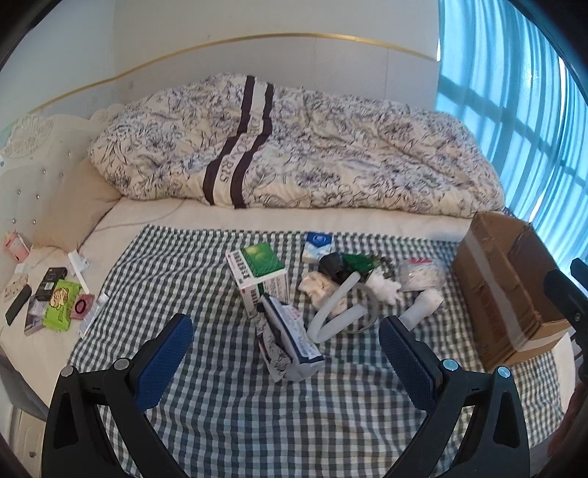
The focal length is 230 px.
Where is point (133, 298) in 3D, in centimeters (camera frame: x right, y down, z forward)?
(-30.7, 9.4, 37.6)

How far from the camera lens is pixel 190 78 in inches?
37.62

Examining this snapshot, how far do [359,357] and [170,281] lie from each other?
37.3 cm

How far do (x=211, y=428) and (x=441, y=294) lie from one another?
464 mm

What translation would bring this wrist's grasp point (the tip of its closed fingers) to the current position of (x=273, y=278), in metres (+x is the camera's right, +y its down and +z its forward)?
(-0.017, 0.004, 0.203)

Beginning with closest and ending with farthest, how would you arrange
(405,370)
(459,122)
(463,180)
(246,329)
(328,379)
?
1. (405,370)
2. (328,379)
3. (246,329)
4. (463,180)
5. (459,122)

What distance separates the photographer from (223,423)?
0.767ft

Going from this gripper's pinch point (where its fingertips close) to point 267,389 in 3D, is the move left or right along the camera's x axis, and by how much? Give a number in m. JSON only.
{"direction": "left", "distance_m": 0.025}

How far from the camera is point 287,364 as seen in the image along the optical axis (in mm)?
274

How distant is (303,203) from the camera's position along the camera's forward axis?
58.0 cm

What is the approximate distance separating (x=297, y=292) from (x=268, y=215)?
0.830ft

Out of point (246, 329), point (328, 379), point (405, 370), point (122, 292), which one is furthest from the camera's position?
point (122, 292)

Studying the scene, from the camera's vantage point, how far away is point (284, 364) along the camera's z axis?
0.908 ft

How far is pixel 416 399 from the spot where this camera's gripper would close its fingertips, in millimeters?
88

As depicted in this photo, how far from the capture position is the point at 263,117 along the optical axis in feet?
2.500

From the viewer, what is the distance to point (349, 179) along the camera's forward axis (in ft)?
1.820

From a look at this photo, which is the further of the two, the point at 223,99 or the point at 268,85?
the point at 268,85

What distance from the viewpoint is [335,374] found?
0.939 ft

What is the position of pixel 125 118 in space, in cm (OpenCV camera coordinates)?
(-62.8, -52.6, 60.9)

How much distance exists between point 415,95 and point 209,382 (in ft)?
5.008

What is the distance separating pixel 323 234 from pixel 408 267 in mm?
192

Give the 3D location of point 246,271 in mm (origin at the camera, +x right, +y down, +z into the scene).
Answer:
(-60, 29, 340)

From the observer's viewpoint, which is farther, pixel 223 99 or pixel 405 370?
pixel 223 99

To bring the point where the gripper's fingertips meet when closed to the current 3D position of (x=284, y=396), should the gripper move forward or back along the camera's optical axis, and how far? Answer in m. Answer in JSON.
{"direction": "forward", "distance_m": 0.136}

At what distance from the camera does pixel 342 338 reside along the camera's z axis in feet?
1.093

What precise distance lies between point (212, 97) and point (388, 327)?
3.014 feet
